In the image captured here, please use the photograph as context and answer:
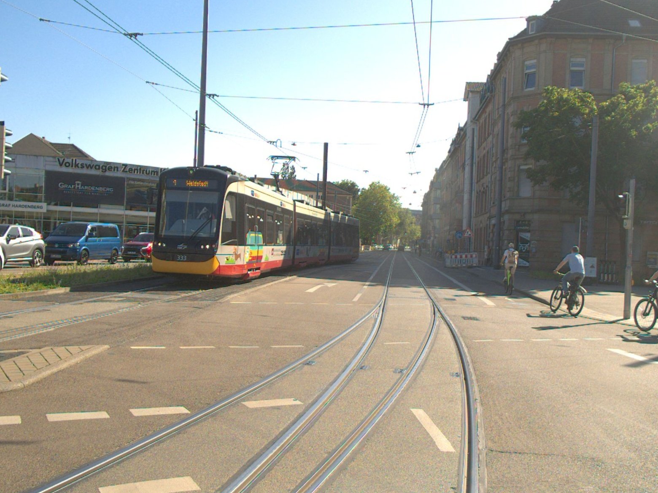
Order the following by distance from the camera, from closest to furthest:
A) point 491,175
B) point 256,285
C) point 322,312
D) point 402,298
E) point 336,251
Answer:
1. point 322,312
2. point 402,298
3. point 256,285
4. point 336,251
5. point 491,175

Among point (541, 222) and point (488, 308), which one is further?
point (541, 222)

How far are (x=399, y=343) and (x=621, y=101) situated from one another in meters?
33.5

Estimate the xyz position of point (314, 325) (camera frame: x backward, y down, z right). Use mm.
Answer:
(-13350, 1483, -282)

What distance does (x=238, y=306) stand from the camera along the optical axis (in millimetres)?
16000

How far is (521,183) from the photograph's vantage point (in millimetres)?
47604

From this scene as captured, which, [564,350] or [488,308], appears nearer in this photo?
[564,350]

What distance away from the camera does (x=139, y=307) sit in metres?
15.0

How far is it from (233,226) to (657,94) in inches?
1167

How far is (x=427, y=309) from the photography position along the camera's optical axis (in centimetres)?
1772

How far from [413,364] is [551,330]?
247 inches

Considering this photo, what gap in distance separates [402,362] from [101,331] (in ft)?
16.6

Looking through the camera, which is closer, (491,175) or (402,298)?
(402,298)

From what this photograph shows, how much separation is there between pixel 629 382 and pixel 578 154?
100ft

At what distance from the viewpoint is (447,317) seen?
53.3ft

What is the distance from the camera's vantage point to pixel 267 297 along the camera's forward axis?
1907 cm

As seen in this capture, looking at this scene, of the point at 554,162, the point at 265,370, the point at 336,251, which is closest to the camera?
the point at 265,370

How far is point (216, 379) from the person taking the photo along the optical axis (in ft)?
25.7

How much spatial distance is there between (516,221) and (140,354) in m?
41.8

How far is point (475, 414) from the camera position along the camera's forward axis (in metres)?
6.85

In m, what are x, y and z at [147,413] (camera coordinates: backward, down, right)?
(-6.28, 1.47, -1.67)

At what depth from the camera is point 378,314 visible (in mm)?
16097

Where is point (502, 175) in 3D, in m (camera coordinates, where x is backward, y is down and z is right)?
(-51.55, -5.14, 13.10)
